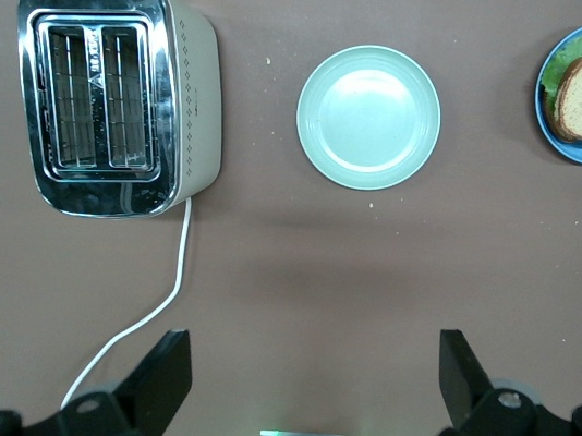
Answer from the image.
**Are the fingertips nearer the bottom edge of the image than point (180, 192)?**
Yes.

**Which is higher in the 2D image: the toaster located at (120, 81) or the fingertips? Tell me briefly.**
The toaster located at (120, 81) is higher in the 2D image.

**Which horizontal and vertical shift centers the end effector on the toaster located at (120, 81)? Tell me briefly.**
Adjust 22.7 centimetres to the left and 14.1 centimetres up.

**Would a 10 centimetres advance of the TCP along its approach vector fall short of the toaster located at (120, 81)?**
Yes.

